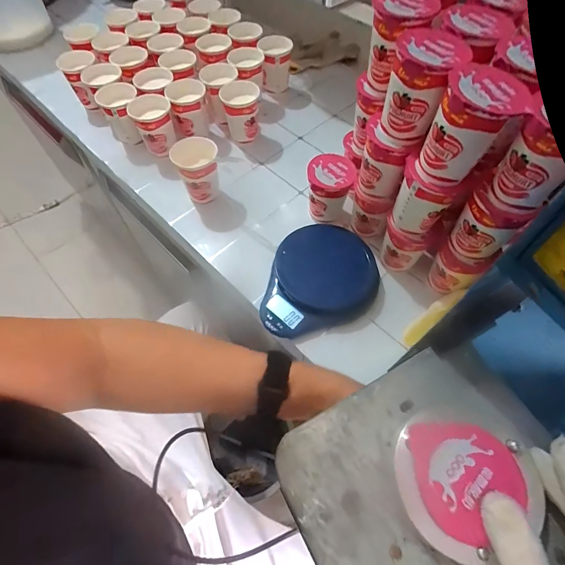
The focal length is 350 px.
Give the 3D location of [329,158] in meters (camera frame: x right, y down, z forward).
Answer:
(0.067, -0.178, 0.496)

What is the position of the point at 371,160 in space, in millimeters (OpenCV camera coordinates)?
(106, -146, 413)

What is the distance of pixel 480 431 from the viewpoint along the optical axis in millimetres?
255

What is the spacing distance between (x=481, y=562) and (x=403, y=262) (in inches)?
13.04

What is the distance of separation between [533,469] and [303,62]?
86.3cm

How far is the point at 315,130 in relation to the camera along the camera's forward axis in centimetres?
67.9

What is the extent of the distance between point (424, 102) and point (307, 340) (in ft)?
0.972

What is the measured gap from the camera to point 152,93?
586 mm

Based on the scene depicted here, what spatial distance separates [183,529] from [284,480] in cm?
24.1

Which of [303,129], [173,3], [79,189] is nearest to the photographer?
[303,129]

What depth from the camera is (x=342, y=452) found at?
26.9cm

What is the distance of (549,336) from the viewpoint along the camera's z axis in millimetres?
443

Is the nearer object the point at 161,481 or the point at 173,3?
the point at 161,481

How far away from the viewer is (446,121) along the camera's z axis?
305 mm

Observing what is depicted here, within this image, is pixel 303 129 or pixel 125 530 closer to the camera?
pixel 125 530

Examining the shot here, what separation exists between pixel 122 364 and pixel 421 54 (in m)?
0.387

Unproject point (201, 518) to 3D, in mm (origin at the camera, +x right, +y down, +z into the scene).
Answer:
(-102, 297, 435)

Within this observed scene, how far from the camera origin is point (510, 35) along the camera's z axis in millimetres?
333

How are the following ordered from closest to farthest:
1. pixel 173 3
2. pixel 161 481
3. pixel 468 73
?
1. pixel 468 73
2. pixel 161 481
3. pixel 173 3

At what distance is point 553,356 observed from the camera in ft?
1.415

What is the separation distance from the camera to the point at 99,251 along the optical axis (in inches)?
68.61

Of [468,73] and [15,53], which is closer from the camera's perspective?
[468,73]

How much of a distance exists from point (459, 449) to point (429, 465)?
2.6 cm
